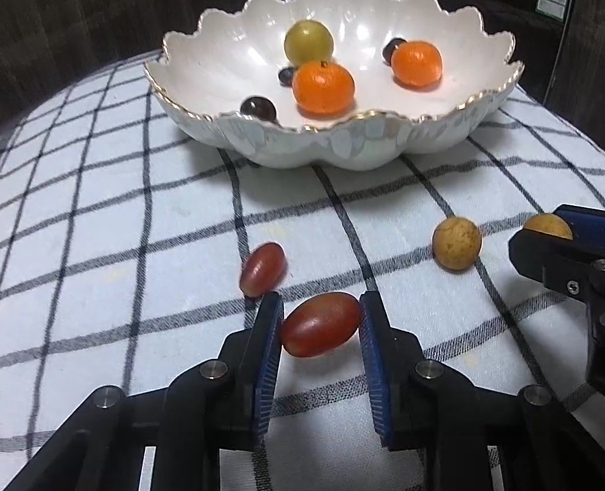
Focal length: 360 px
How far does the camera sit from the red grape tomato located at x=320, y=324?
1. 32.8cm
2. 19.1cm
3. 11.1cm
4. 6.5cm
3
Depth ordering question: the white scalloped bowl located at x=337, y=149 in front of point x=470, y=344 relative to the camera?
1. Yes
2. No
2
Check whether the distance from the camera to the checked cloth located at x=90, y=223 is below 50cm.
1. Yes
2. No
1
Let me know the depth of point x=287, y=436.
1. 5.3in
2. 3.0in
1
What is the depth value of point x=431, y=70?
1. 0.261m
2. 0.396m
1
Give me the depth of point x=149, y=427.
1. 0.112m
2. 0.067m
2
